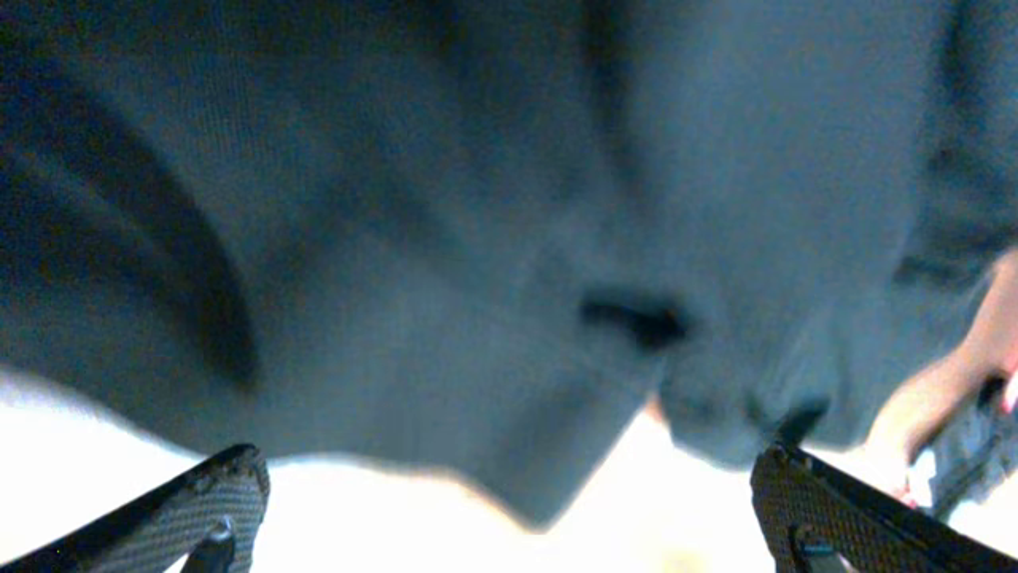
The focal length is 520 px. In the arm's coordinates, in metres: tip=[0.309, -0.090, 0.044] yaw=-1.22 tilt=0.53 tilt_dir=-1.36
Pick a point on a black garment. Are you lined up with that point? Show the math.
Black garment: at (398, 229)
Spot straight below the gripper: (404, 320)
Gap right in the picture: about 0.001 m
Gap up in the picture: about 0.026 m
Picture right, in the arm's axes = (cos(yaw), sin(yaw)) = (cos(-1.22), sin(-1.22)) = (0.344, -0.939)
Picture up, in the arm's axes = (-sin(yaw), cos(yaw)) = (0.939, 0.344)
Move = gap right * picture right + gap up * picture up = 0.001 * (0.344, -0.939) + 0.026 * (0.939, 0.344) = (0.025, 0.008) m
Target = tip + move = (0.309, -0.090) + (0.025, 0.008) = (0.334, -0.082) m
Distance to move = sqrt(0.025^2 + 0.008^2) = 0.026 m
Lined up (within 0.02 m)? 0.026 >= 0.02, so no
